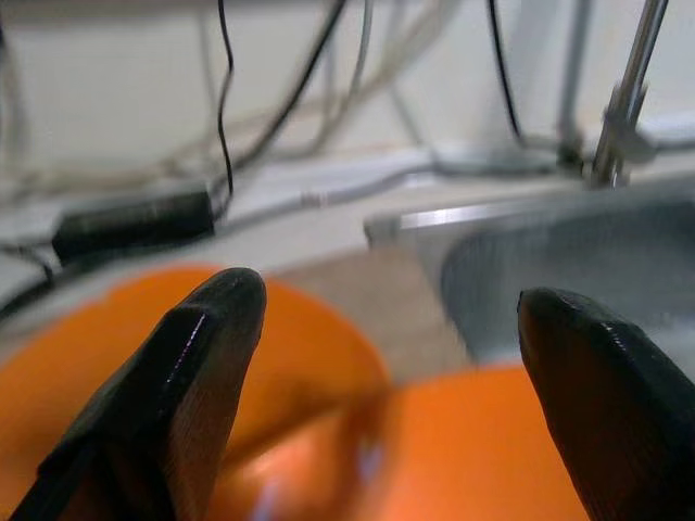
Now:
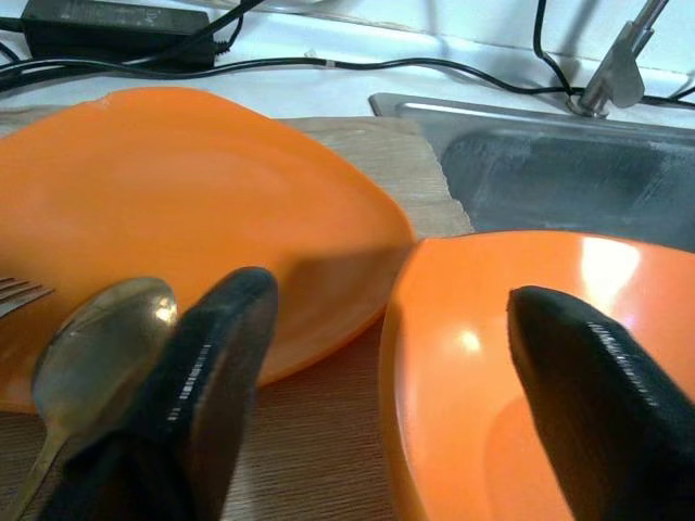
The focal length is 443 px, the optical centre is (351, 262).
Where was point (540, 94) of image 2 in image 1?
[548, 173]
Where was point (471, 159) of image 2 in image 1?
[483, 258]
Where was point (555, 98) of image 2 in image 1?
[567, 170]
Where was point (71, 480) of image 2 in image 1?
on the gripper
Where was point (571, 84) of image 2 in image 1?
[580, 153]
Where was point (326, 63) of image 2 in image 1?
[320, 201]
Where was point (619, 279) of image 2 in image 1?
hidden
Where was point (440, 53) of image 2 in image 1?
[430, 158]
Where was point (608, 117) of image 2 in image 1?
[632, 177]
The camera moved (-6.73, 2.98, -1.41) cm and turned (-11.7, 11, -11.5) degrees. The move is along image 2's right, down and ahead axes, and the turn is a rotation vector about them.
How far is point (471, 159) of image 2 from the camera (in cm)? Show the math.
In image 1: (483, 258)
Lens distortion: small
Without the rotation = (483, 258) rotated by (11.7, -11, 11.5) degrees = (403, 186)
Parallax in x = 403 - 471 = -68 px
Pixels from centre = 403 - 351 = 52 px
Depth = (focal length · move right - pixels from centre · move ahead) / parallax = (443 · (-6.73) - 52 · (-1.41)) / (-68) = (-2981.39 - (-73.32)) / (-68) = -2908.07 / (-68) = 42.8 cm
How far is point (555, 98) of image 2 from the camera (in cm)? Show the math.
In image 1: (567, 170)
Lens distortion: small
Without the rotation = (567, 170) rotated by (11.7, -11, 11.5) degrees = (500, 119)
Parallax in x = 500 - 555 = -55 px
Pixels from centre = 500 - 351 = 149 px
Depth = (focal length · move right - pixels from centre · move ahead) / parallax = (443 · (-6.73) - 149 · (-1.41)) / (-55) = (-2981.39 - (-210.09)) / (-55) = -2771.3 / (-55) = 50.4 cm
